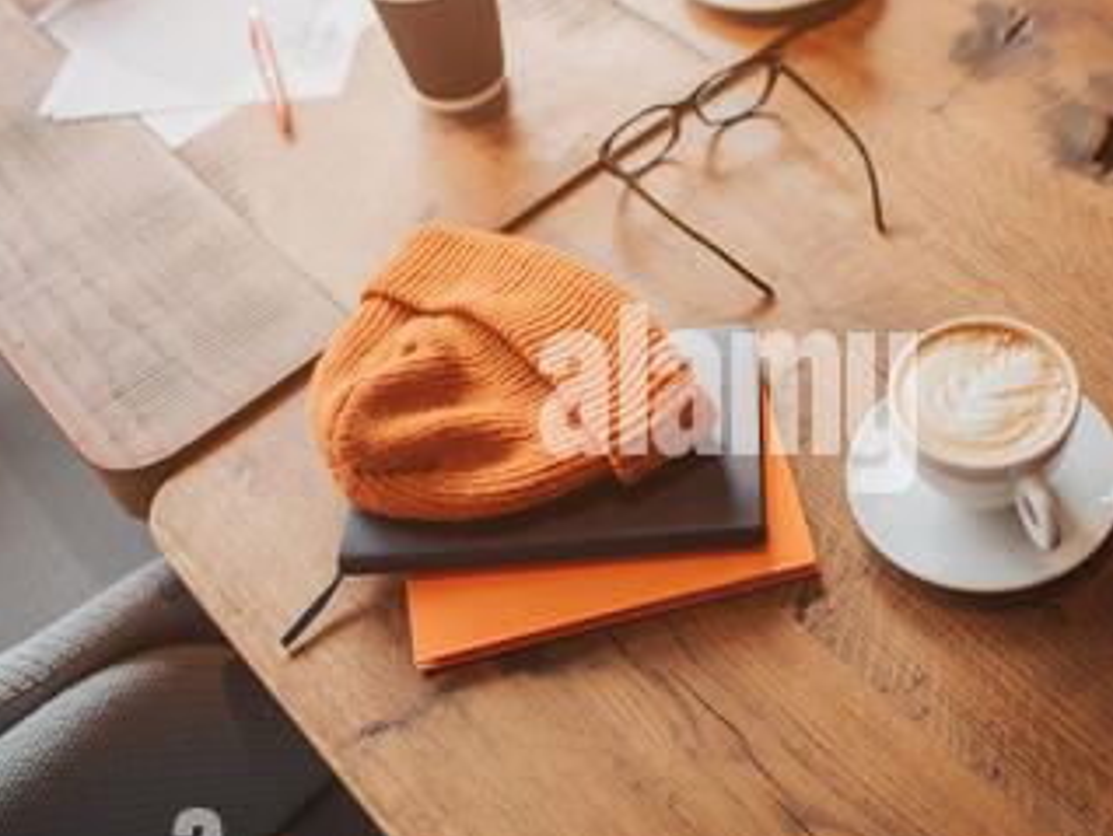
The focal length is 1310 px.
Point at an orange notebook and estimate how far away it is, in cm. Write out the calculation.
Location: (600, 585)
Endpoints: (411, 634), (806, 533)
Span in pixels = √((806 - 411)² + (634 - 533)²) = 408 px
Physical span ≈ 20.9 cm
Distance from the camera = focal length · physical span / span in pixels = 1310 · 20.9 / 408 = 67.1 cm
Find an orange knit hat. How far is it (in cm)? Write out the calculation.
Location: (495, 383)
Endpoints: (313, 390), (691, 372)
Span in pixels = √((691 - 313)² + (390 - 372)²) = 378 px
Physical span ≈ 19.7 cm
Distance from the camera = focal length · physical span / span in pixels = 1310 · 19.7 / 378 = 68.3 cm
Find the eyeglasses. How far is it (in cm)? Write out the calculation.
Location: (715, 113)
Endpoints: (600, 152), (845, 120)
Span in pixels = √((845 - 600)² + (152 - 120)²) = 247 px
Physical span ≈ 16.3 cm
Distance from the camera = focal length · physical span / span in pixels = 1310 · 16.3 / 247 = 86.4 cm
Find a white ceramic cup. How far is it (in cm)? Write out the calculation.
Location: (992, 473)
Endpoints: (929, 330), (1048, 547)
Span in pixels = √((1048 - 929)² + (547 - 330)²) = 247 px
Physical span ≈ 11.9 cm
Distance from the camera = focal length · physical span / span in pixels = 1310 · 11.9 / 247 = 63.1 cm
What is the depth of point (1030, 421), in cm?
63.6
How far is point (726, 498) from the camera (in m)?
0.678
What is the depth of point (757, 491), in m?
0.680
